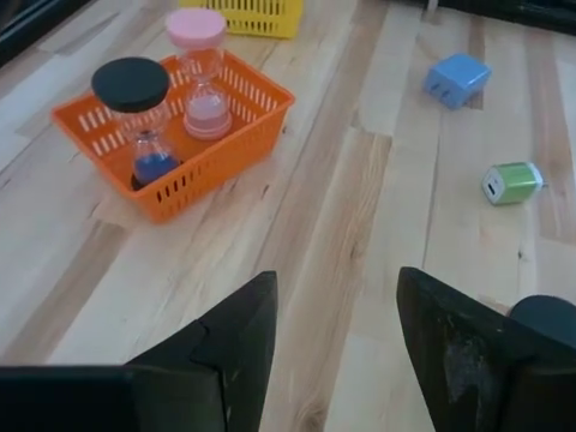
> Is the orange basket at (179, 132) still farther away than 6in along the line the tool tip is pointing? Write 1 for yes and 0 for no.
1
> Quick one: lateral offset from the jaws to the orange basket at (179, 132) (inches)? Positive means right.
-5.0
> From the hand camera, give the orange basket at (179, 132)'s vertical offset from the gripper centerline. [inches] Use signs: + is up.
0.4
